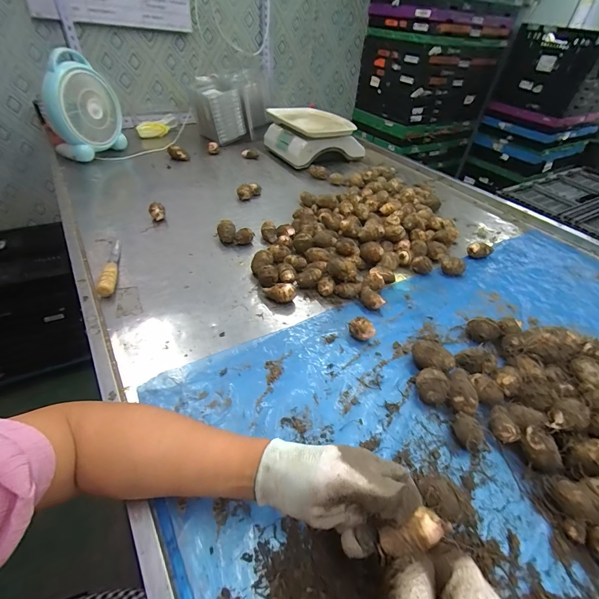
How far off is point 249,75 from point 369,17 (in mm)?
768

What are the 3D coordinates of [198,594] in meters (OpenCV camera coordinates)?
(-0.090, 0.263, 0.290)

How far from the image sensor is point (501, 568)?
0.32m

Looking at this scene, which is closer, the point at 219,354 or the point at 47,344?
the point at 219,354

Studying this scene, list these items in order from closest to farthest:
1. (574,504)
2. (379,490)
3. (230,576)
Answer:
(379,490), (230,576), (574,504)

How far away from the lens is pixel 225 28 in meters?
1.26

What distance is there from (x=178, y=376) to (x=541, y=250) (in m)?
0.86

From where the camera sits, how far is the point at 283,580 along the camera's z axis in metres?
0.30

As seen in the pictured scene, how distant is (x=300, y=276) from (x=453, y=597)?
0.47 metres

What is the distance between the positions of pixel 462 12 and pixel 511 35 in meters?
0.38

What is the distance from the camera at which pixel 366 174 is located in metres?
0.97

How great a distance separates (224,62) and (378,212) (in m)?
1.04

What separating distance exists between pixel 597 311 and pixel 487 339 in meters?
0.30

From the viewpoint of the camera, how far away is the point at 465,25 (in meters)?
1.42

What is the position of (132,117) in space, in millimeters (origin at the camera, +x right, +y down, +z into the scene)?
(-636, -694, 1244)

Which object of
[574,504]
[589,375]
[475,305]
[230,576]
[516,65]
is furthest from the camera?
[516,65]

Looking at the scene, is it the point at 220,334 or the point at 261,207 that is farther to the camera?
the point at 261,207

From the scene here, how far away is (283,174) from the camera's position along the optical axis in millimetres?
1021

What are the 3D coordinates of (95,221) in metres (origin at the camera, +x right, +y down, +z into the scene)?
(-0.466, -0.177, 0.746)

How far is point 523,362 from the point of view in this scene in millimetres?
486

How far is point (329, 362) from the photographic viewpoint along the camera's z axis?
498 mm

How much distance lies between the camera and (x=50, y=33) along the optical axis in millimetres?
1019

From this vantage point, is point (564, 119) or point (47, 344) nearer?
point (47, 344)
